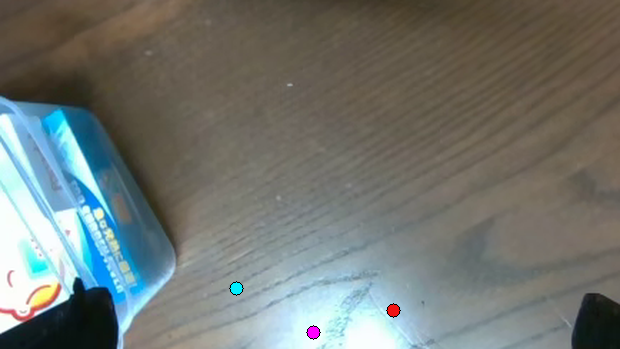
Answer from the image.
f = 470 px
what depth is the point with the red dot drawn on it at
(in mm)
About 267 mm.

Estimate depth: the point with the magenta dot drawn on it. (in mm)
The camera is 273 mm from the point with the magenta dot drawn on it.

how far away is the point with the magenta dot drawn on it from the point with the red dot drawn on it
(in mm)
They're about 49 mm apart.

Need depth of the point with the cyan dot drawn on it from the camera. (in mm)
About 274 mm.

